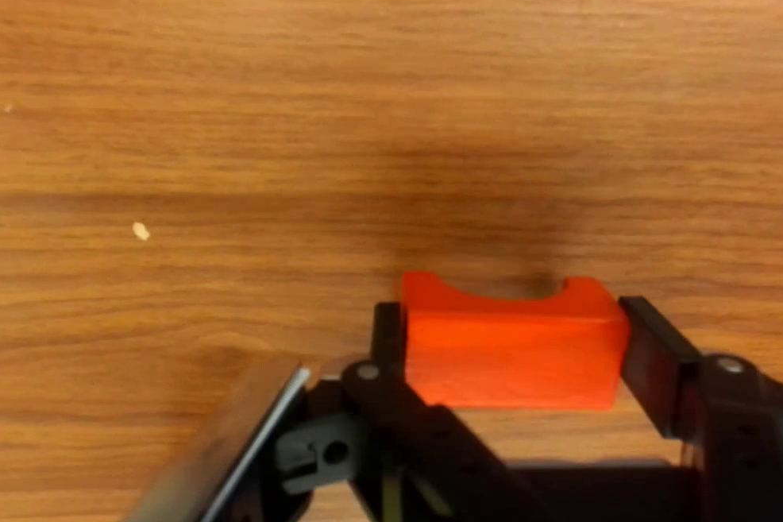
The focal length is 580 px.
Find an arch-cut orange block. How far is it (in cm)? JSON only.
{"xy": [507, 353], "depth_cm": 15.4}
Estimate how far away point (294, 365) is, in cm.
12.2
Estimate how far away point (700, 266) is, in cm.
19.2
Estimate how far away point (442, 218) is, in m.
0.18
